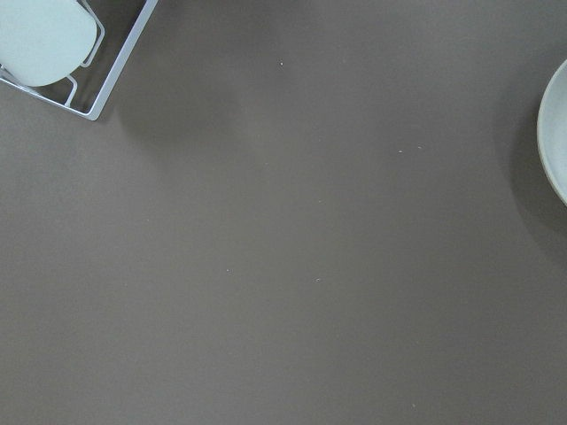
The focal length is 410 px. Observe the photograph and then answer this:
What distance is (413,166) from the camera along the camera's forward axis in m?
0.380

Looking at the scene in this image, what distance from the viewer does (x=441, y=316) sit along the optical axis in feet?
1.186

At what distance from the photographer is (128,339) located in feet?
1.214

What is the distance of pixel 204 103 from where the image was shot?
15.62 inches

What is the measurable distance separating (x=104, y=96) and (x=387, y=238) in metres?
0.302

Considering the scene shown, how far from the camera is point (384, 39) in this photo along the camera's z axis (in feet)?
1.304

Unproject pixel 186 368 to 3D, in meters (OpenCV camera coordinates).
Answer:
(-0.086, 0.136, 0.365)

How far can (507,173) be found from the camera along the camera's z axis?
0.376m

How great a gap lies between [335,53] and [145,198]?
0.228 m

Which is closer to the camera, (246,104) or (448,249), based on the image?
(448,249)

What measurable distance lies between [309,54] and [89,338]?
33.5 cm

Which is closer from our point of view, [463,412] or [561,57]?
[463,412]

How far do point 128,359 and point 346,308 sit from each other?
0.655 ft

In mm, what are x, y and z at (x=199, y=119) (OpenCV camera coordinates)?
(-81, -92, 395)

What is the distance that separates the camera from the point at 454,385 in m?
0.354

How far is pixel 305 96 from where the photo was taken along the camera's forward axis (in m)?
0.394

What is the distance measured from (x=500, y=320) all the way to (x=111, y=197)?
36.9 centimetres

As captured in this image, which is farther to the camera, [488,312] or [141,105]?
[141,105]

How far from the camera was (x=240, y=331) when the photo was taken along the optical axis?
0.367m

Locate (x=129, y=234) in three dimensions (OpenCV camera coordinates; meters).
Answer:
(-0.143, 0.018, 0.383)

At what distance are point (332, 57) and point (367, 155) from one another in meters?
0.103
